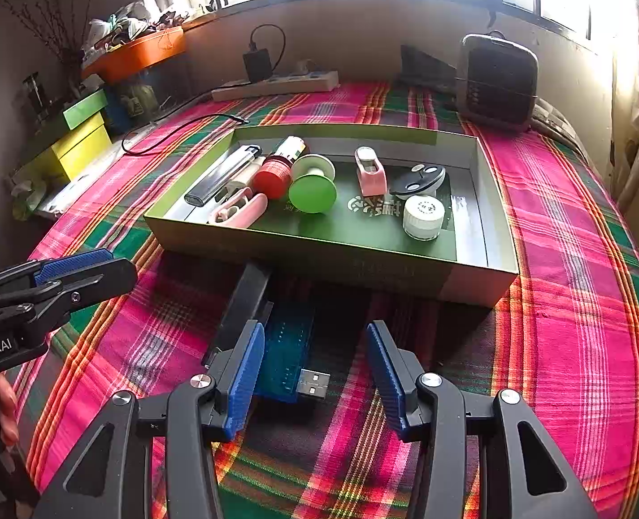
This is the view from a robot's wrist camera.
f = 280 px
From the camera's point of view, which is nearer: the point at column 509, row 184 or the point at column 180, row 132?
point at column 509, row 184
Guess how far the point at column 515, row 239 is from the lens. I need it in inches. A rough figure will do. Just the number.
7
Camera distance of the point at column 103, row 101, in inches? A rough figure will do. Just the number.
15
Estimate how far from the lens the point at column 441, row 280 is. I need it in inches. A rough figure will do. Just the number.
5
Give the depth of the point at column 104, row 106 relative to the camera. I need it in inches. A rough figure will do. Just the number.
16
